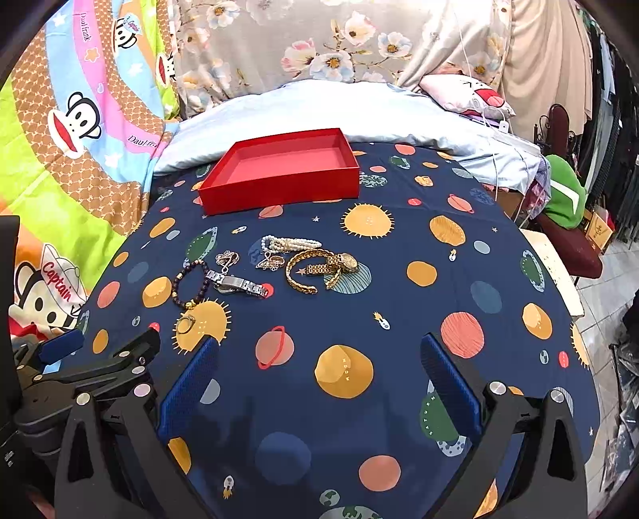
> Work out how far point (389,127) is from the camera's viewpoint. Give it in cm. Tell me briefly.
Measured from the camera, point (389,127) is 53.1 cm away.
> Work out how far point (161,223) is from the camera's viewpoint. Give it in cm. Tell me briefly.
Measured from the camera, point (161,223) is 37.0 cm away.
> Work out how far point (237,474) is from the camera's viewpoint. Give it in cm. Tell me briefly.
Measured from the camera, point (237,474) is 13.0 cm away.
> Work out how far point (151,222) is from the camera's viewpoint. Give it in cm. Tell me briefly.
Measured from the camera, point (151,222) is 38.2 cm away.
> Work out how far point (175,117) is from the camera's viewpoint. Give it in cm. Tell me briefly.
Measured from the camera, point (175,117) is 85.4 cm away.
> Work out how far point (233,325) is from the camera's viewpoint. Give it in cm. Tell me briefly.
Measured from the camera, point (233,325) is 22.6 cm away.
